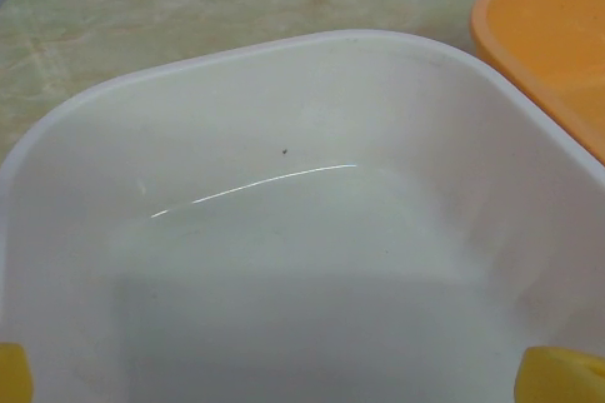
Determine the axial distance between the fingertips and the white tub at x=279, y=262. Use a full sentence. Projected onto the approach axis, the distance from the fingertips to the white tub comes to 8.3 cm.
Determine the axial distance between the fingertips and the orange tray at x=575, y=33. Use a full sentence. Projected onto the approach axis, the distance from the fingertips to the orange tray comes to 17.3 cm.
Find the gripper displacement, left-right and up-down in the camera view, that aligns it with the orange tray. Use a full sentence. The end effector points straight at the orange tray after shifting 14.3 cm right and 2.3 cm up.
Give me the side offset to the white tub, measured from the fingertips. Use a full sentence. The left/right gap between the gripper fingers and the white tub measures 0.2 cm right.
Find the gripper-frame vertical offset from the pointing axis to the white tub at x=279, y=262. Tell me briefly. It's 4.6 cm down in the gripper's frame.
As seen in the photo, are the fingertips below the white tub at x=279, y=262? Yes.
